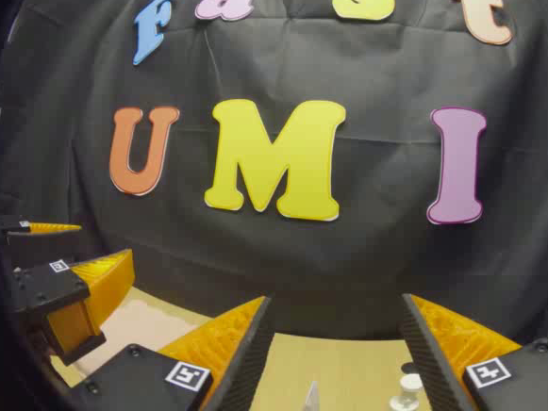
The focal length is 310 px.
Question: From this vantage point, how far off is the table @ (355, 369)?
Answer: Depth: 621 mm.

